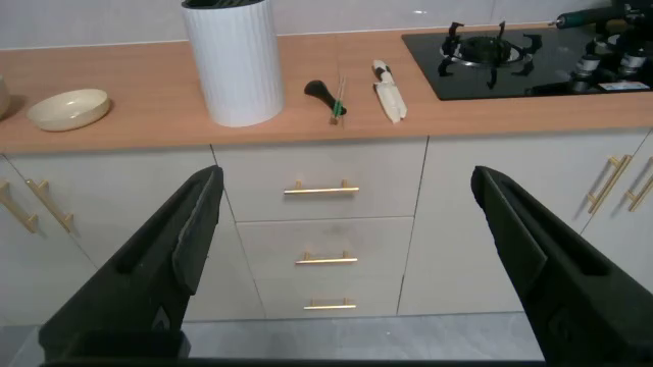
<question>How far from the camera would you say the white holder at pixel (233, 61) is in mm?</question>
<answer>499 mm</answer>
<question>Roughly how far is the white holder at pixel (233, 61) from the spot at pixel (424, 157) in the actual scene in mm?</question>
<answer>361 mm</answer>
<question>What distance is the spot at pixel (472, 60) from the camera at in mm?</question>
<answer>733 mm</answer>
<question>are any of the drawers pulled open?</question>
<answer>no, all the drawers are shut.</answer>
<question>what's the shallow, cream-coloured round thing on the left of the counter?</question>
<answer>a bowl</answer>
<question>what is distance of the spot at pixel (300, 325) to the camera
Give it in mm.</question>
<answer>1044 mm</answer>
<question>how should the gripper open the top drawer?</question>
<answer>grip the gold handle and pull straight out</answer>
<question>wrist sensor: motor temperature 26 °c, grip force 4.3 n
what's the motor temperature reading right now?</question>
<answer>the motor temperature is 26 °c.</answer>
